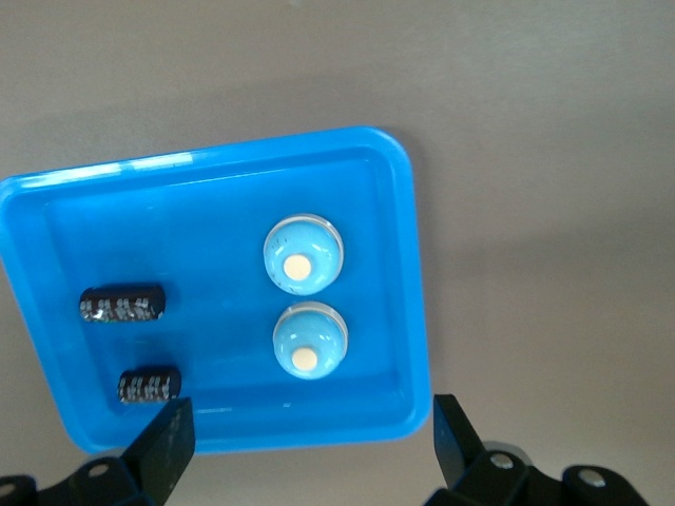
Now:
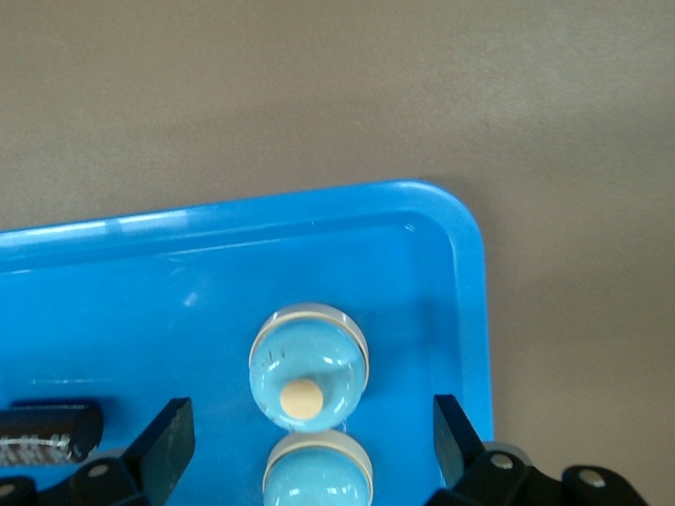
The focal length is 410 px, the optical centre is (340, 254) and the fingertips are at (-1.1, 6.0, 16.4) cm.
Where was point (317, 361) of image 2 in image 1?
[308, 246]
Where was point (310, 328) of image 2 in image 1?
[303, 226]
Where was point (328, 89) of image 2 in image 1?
[314, 67]
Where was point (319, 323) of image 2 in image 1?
[309, 223]
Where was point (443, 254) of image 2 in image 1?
[388, 177]
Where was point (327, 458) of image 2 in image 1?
[316, 316]
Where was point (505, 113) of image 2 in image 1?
[430, 83]
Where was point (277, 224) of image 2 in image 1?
[280, 155]
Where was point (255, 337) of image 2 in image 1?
[268, 234]
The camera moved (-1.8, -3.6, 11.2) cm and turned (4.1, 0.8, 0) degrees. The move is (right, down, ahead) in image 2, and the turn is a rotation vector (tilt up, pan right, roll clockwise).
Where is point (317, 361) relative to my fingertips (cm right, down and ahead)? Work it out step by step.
Same point in image 1: (308, 246)
Lens distortion: small
Corrected for the turn = (308, 246) rotated by (-4.1, -0.8, 0) degrees = (302, 275)
Parallax in y = 275 − 361 = -86 px
Pixels from centre = 275 − 254 = 21 px
Depth = (focal length × move down − pixels from centre × move ahead) / parallax = (410 × (-3.6) − 21 × 11.2) / (-86) = (-1476 − 235.2) / (-86) = -1711.2 / (-86) = 19.9 cm
Right of the camera = (x − centre x) × depth / focal length = (317 − 340) × 19.9 / 410 = -1.1 cm
Down from the camera = (y − centre y) × depth / focal length = (361 − 254) × 19.9 / 410 = 5.2 cm
From the fingertips = (right, down, depth) − fingertips = (-1.1, 5.2, 19.9) − (-1.1, 6.0, 16.4) = (0.0, -0.8, 3.5) cm
Between the fingers? no
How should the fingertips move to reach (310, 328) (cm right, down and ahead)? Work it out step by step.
Same point in image 1: (303, 226)
Lens distortion: small
Corrected for the turn = (303, 226) rotated by (-4.1, -0.8, 0) degrees = (297, 255)
Parallax in y = 255 − 328 = -73 px
Pixels from centre = 255 − 254 = 1 px
Depth = (focal length × move down − pixels from centre × move ahead) / parallax = (410 × (-3.6) − 1 × 11.2) / (-73) = (-1476 − 11.2) / (-73) = -1487.2 / (-73) = 20.4 cm
Right of the camera = (x − centre x) × depth / focal length = (310 − 340) × 20.4 / 410 = -1.5 cm
Down from the camera = (y − centre y) × depth / focal length = (328 − 254) × 20.4 / 410 = 3.7 cm
From the fingertips = (right, down, depth) − fingertips = (-1.5, 3.7, 20.4) − (-1.1, 6.0, 16.4) = (-0.4, -2.3, 4.0) cm
Between the fingers? no
